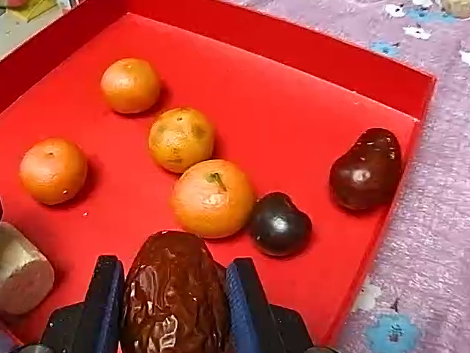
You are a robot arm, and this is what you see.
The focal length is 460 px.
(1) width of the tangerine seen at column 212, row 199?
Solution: 3.6 cm.
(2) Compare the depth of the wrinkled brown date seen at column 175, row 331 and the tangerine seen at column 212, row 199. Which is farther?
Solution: The tangerine.
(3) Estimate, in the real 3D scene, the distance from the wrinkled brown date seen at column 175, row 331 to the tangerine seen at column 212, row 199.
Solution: 9.8 cm.
